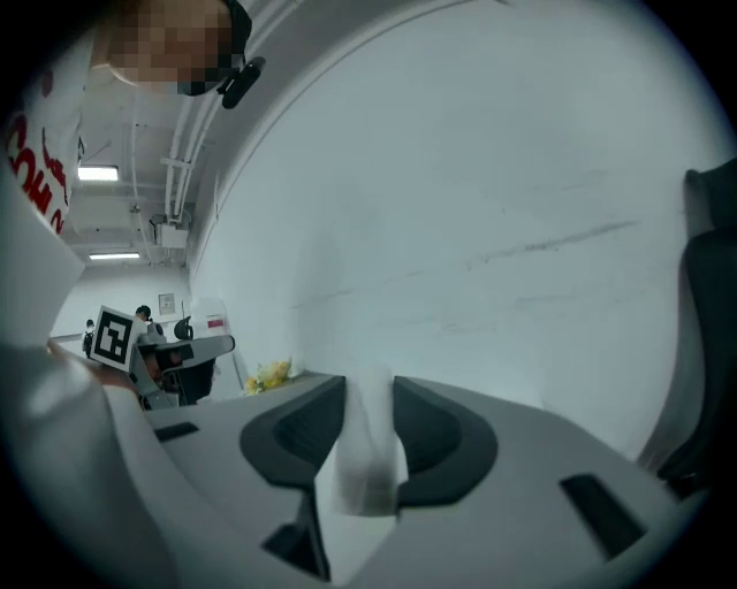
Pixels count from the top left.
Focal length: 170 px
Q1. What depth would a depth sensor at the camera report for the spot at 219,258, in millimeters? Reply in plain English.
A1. In camera coordinates, the spot at 219,258 has a depth of 1231 mm.

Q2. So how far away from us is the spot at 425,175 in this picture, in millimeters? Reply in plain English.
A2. The distance from the camera to the spot at 425,175 is 342 mm.

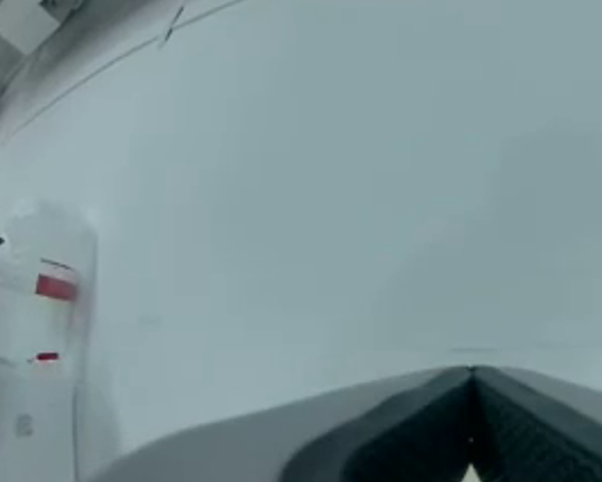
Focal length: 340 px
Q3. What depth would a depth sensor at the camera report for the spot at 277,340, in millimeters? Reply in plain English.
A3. In camera coordinates, the spot at 277,340 has a depth of 638 mm.

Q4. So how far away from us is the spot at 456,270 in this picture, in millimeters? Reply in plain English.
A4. The distance from the camera to the spot at 456,270 is 483 mm.

